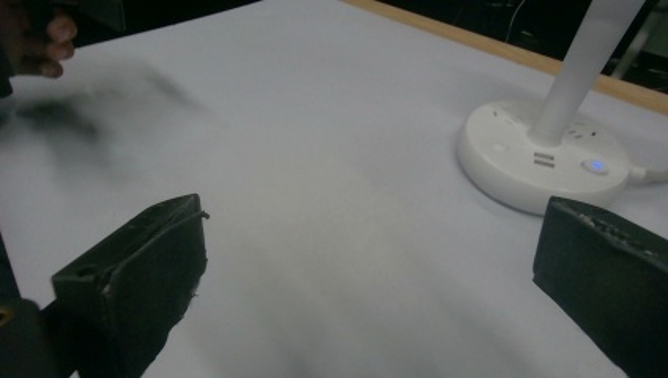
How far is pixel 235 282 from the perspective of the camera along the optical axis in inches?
8.14

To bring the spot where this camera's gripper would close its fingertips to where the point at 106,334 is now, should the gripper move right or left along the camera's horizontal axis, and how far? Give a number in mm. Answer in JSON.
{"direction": "left", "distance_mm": 47}

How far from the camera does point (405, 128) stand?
318mm

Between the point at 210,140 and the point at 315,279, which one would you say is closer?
the point at 315,279

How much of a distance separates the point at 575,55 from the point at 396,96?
0.17 metres

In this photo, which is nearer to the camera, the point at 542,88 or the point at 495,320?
the point at 495,320

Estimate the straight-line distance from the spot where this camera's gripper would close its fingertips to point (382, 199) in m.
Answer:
0.15

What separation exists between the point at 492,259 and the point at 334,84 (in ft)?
0.81

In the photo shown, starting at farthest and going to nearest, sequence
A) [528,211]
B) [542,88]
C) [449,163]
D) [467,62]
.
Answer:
[467,62] > [542,88] > [449,163] > [528,211]

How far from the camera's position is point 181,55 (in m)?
0.42

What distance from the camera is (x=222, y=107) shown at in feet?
1.12

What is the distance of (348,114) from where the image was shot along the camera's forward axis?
13.18 inches

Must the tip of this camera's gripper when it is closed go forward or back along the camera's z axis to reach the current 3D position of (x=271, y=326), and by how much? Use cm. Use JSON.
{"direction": "forward", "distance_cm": 7.6}

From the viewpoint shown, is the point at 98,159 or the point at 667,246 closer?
the point at 667,246

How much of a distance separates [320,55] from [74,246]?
32.3 centimetres

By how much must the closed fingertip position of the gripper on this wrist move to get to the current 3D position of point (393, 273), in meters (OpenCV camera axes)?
(0.028, 0.046, 0.099)

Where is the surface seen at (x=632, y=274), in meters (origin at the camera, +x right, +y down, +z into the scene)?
(0.056, 0.016, 0.064)

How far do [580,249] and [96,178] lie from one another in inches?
12.23

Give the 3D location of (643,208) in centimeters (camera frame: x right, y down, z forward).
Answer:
(22.7, 1.5, 24.9)

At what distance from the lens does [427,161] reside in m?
0.28

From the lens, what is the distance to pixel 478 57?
425mm

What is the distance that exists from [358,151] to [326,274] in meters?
0.12

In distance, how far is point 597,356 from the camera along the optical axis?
0.578ft

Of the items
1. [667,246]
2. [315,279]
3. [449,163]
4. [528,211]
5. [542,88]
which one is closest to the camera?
[667,246]

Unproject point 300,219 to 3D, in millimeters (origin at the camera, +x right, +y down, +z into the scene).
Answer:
(-23, 22, 241)

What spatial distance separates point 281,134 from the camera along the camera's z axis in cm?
31.0

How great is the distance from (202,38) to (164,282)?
18.46 inches
